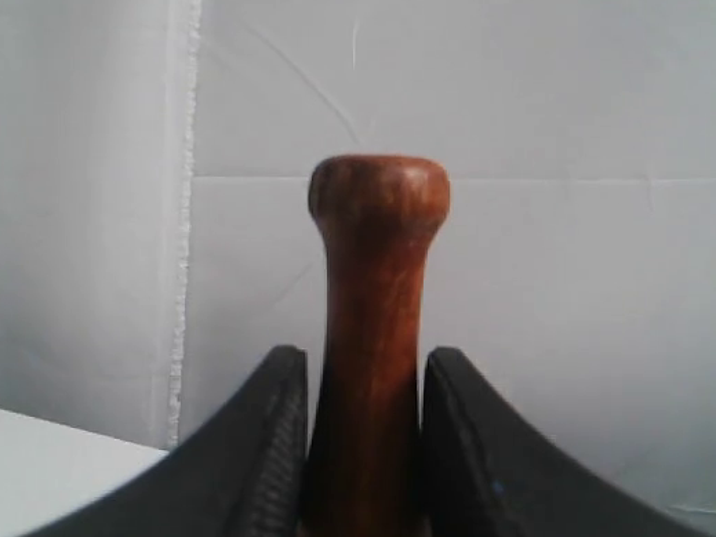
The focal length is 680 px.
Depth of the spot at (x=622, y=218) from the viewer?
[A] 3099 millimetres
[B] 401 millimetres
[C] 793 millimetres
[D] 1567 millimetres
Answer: B
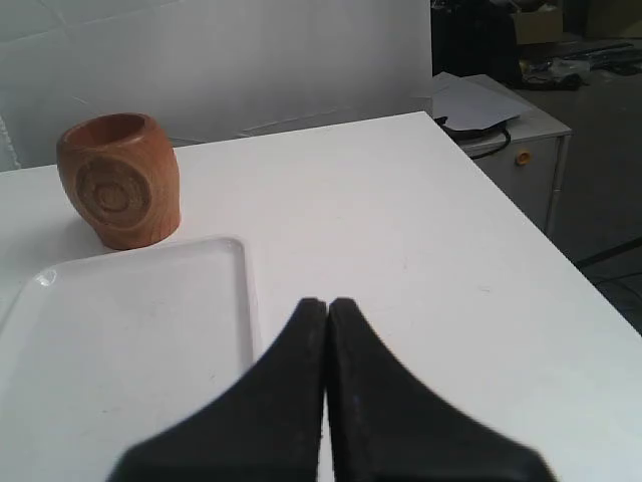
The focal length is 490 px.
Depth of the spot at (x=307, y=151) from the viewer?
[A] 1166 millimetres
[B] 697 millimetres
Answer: B
